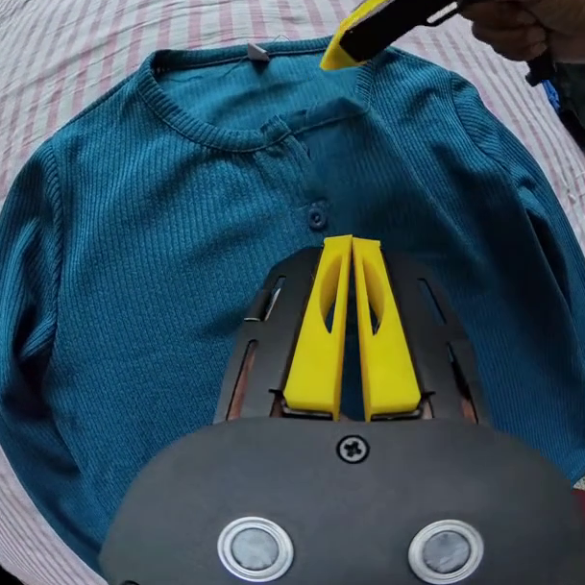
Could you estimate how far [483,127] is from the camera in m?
0.221

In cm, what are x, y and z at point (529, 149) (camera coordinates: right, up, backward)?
(35.5, 20.5, -26.3)

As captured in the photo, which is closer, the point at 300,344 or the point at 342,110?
the point at 300,344

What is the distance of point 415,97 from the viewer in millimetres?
235

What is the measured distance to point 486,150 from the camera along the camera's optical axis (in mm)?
220

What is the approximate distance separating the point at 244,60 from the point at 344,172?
0.176 metres

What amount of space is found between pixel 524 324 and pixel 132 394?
0.408 m

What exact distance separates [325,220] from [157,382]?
201mm

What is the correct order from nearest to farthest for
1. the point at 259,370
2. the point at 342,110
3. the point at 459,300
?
1. the point at 259,370
2. the point at 342,110
3. the point at 459,300

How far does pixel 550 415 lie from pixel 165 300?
48.1 cm

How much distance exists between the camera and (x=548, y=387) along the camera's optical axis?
0.246m

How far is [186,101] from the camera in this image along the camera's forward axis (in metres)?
0.219

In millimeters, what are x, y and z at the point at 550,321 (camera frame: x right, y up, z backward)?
(298, -51, -225)

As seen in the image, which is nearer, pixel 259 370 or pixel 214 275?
pixel 259 370

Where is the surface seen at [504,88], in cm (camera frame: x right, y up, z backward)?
(34.6, 33.0, -26.8)

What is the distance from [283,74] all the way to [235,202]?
15.4 centimetres

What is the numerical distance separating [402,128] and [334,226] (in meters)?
0.144

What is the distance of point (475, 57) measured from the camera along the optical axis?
0.265 m

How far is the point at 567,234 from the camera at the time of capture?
0.847ft

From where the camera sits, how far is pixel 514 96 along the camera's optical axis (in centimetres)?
27.0

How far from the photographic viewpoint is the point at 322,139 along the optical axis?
0.218 meters

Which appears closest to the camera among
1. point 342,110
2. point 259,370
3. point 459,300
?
point 259,370

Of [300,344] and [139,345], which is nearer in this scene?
[300,344]
